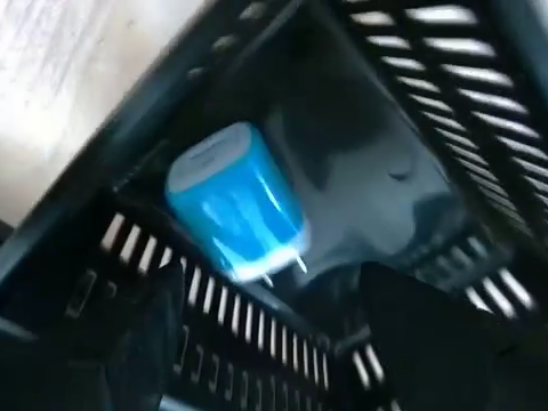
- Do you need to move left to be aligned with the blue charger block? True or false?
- True.
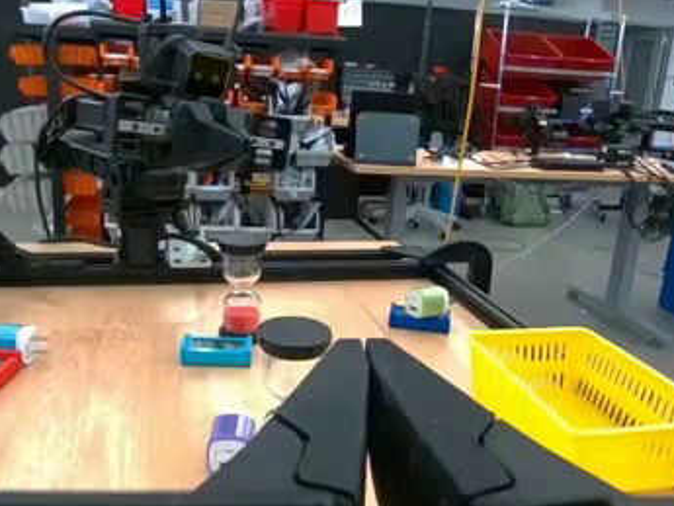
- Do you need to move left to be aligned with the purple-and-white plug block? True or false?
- True.
